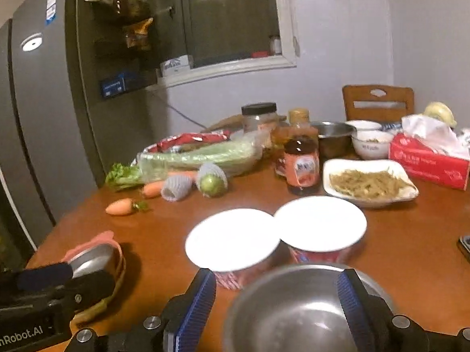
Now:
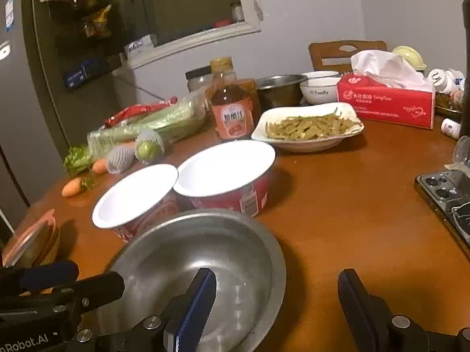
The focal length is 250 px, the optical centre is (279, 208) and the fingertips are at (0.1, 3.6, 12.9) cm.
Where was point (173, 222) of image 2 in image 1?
[288, 272]
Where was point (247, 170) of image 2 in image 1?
[346, 231]
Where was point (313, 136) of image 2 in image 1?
[375, 194]
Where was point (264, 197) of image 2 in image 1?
[349, 252]
